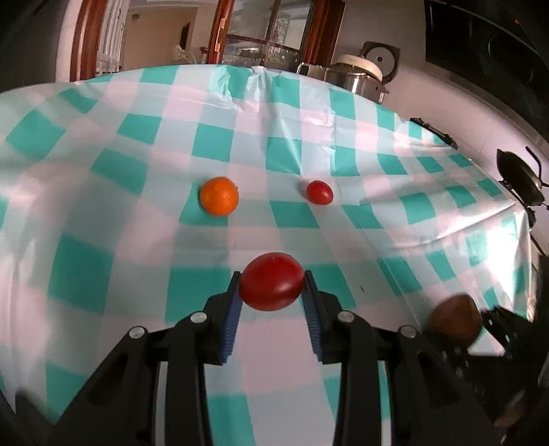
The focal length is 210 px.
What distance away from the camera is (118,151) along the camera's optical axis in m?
0.17

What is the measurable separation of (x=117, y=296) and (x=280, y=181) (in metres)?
0.26

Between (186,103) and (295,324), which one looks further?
(186,103)

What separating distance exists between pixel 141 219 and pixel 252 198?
5.81 inches

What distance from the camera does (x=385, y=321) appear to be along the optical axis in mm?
170

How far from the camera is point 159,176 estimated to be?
19.5 cm

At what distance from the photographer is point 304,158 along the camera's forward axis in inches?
12.90

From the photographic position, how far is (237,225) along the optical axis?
23.7cm

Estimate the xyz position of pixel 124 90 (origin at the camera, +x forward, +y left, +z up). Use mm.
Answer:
(209, 225, 205)

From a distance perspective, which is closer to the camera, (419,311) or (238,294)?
(238,294)

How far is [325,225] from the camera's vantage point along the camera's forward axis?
0.881ft

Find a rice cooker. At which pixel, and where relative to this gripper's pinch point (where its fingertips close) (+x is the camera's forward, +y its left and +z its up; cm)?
(357, 74), offset (58.9, -38.1, 72.1)

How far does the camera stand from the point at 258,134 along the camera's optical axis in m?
0.31

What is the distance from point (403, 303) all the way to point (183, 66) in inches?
16.91

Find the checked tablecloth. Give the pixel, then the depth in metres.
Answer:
[137, 247], 0.169 metres

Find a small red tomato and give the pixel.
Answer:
(319, 192)

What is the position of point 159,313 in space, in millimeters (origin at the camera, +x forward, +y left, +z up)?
(140, 90, -69)

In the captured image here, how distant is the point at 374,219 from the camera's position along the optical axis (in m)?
0.30

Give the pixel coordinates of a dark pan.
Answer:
[520,178]

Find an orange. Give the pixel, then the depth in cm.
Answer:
(220, 196), 22.0 cm

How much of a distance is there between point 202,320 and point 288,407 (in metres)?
0.10

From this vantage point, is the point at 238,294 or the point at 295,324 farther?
the point at 295,324
